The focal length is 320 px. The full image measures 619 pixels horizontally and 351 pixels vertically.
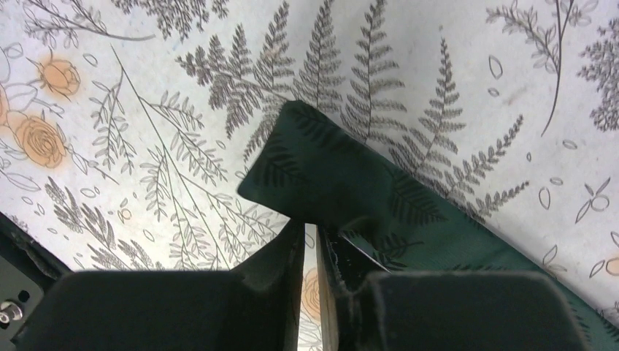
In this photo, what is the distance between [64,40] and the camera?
0.144 m

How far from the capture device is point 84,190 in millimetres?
170

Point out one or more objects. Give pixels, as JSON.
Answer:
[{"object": "dark green tie", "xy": [328, 175]}]

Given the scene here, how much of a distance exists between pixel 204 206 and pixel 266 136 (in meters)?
0.051

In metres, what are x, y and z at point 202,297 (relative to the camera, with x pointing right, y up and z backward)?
(-0.013, -0.014, -0.036)

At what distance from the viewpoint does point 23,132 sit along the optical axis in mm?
164

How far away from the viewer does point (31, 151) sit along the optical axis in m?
0.167

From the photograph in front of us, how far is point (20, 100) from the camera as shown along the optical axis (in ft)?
0.519

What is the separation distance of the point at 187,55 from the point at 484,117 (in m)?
0.127

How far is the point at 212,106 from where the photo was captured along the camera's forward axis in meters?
0.143

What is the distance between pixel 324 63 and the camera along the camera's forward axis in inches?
5.07

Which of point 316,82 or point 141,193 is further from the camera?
point 141,193

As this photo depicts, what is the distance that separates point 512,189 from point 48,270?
25.8cm

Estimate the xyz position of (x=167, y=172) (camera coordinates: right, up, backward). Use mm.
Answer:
(-73, 3, -158)

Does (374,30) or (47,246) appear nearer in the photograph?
(374,30)

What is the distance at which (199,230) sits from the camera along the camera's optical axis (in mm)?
166

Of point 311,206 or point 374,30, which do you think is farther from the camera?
point 311,206

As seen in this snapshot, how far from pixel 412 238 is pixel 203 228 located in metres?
0.105
